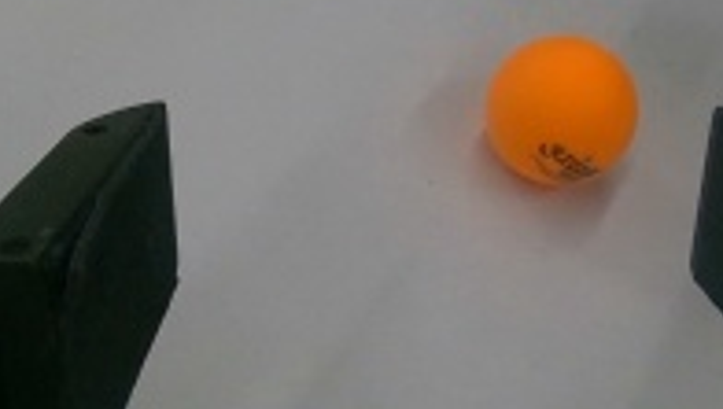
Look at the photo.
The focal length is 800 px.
- Any idea how far the point at (529,222) is from the point at (212,197)?
A: 49 millimetres B: 148 millimetres C: 85 millimetres D: 28 millimetres
- C
- Any idea how far the point at (510,75) is from the point at (274,82)?
A: 212 millimetres B: 68 millimetres C: 145 millimetres D: 99 millimetres
- B
- Any idea how far the point at (540,263) is from the point at (422,241)?
A: 32 millimetres B: 63 millimetres C: 45 millimetres
- A
- what depth is the point at (529,222) at
A: 25 millimetres B: 106 millimetres C: 219 millimetres D: 52 millimetres
- C
- Along the viewing direction, how far away is the point at (212,197)?
A: 43 millimetres B: 94 millimetres C: 20 millimetres D: 206 millimetres
- D
- depth of the point at (514,182)
A: 52 millimetres B: 225 millimetres C: 108 millimetres
- B
- What's the range from the camera to the point at (422,241)?
A: 976 millimetres B: 452 millimetres C: 210 millimetres D: 97 millimetres
- C
